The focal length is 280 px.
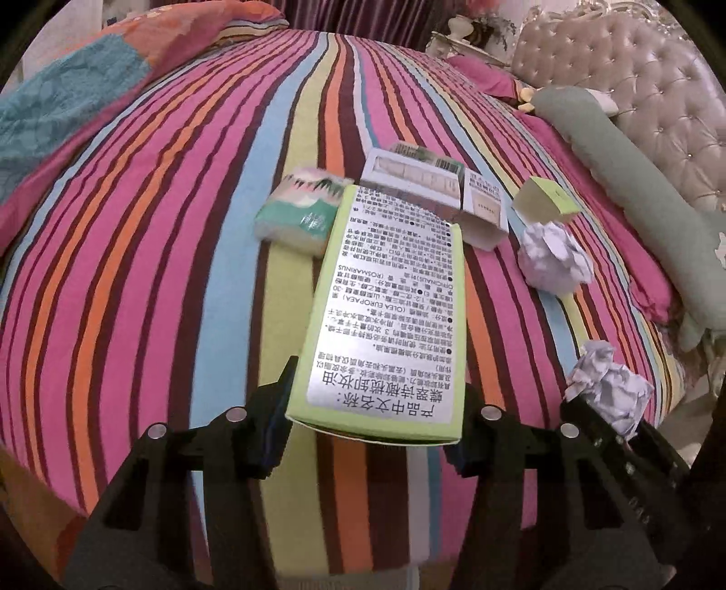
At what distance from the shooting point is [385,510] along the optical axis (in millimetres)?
118

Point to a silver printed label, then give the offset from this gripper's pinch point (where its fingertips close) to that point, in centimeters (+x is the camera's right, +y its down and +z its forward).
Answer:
(390,308), offset (0.8, -3.1, -5.2)

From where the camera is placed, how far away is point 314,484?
0.386 feet

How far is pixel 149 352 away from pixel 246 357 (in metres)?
0.063

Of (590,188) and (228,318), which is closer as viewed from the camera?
(228,318)

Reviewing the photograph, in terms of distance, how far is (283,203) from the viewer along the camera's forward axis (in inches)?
6.91

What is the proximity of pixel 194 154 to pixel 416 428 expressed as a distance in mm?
289

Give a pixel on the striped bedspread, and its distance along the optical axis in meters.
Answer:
(159, 272), 0.151 meters

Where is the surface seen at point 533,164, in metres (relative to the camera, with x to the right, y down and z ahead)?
(0.323, -0.246, 0.414)

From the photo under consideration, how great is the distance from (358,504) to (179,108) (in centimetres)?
46.6

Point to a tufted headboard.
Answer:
(658, 90)

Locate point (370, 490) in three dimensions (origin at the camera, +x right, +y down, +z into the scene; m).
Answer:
(0.004, 0.103, 0.122)

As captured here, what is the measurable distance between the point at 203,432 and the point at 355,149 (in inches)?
11.09

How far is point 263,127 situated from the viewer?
0.842 feet

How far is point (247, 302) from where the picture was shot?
157mm

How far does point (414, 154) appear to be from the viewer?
223 mm

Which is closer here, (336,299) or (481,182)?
(336,299)

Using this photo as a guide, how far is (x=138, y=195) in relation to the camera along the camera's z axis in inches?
6.93

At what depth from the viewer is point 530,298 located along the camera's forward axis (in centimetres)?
21.8

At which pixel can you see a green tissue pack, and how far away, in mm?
(300, 213), 175 mm

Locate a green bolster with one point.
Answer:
[635, 172]

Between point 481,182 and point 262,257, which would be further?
point 481,182
